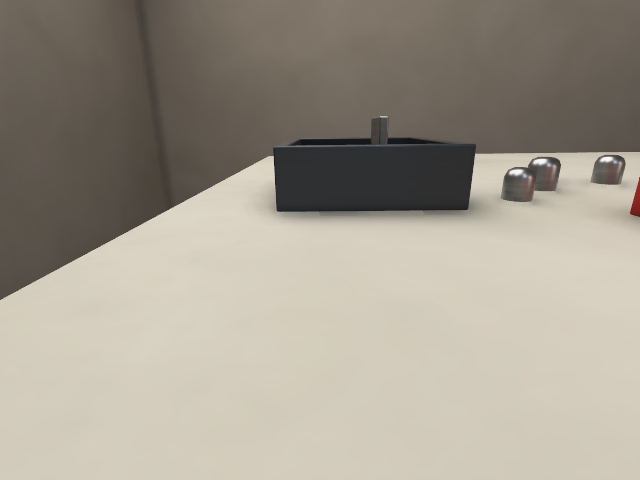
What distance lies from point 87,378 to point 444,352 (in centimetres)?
11.9

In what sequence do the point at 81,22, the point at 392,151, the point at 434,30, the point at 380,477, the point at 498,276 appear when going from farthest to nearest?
the point at 434,30 → the point at 81,22 → the point at 392,151 → the point at 498,276 → the point at 380,477

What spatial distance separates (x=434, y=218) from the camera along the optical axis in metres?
0.30

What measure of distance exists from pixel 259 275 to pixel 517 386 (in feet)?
0.41

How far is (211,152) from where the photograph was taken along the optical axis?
1.81 meters

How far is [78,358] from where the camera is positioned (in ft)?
0.40

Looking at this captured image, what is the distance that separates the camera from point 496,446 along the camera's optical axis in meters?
0.09

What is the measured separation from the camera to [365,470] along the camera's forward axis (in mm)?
81

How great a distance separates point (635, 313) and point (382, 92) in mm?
1750

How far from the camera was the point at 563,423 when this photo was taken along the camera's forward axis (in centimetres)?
9.2

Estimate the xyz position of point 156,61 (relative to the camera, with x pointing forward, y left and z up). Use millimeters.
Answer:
(1679, 794, 867)

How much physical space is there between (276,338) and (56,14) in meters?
1.49

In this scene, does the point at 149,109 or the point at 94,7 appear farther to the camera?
the point at 149,109

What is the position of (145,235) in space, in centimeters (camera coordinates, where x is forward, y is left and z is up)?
(26.0, 13.1, 0.3)

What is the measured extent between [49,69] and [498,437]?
1454mm

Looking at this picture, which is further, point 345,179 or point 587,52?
point 587,52

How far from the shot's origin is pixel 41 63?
1.05 metres

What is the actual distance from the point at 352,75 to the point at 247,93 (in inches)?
20.68

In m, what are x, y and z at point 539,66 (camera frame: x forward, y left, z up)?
(1.667, -1.058, 0.836)

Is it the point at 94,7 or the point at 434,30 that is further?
the point at 434,30

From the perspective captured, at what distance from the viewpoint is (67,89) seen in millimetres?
1155

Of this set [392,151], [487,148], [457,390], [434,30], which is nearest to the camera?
[457,390]

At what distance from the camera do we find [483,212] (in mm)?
315
